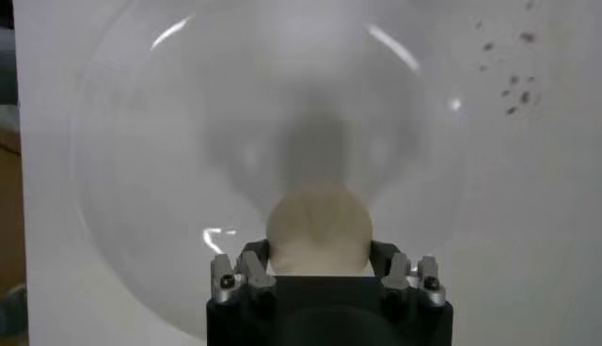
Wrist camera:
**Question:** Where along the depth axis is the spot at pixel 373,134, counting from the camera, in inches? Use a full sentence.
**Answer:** The distance from the camera to the spot at pixel 373,134 is 10.9 in.

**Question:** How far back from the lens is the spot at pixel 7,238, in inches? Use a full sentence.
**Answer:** In camera coordinates, the spot at pixel 7,238 has a depth of 36.7 in.

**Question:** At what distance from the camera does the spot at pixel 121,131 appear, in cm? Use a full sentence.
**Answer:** The z-distance from the camera to the spot at pixel 121,131 is 24.7 cm.

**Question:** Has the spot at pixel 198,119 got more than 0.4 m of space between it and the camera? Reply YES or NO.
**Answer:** NO

